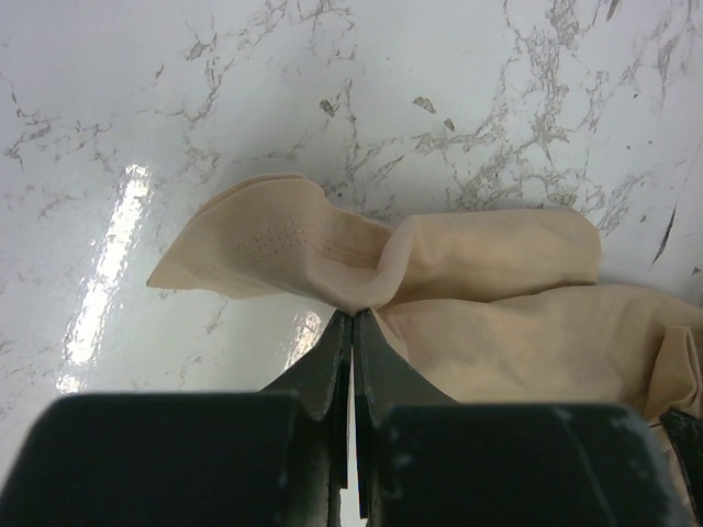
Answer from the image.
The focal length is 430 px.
60 cm — is the surface at [525, 142] closer than that to the camera?
1) Yes
2) No
1
Quick one: depth of the surface at [671, 223]?
1) 124.1 cm
2) 66.1 cm
3) 35.2 cm
3
Does the camera see the surface at [481, 296] from a shorter distance than the surface at [597, 433]?
1) Yes
2) No
2
Which one is less deep in the scene, the surface at [401, 369] or the surface at [9, 203]?
1) the surface at [9, 203]
2) the surface at [401, 369]
2
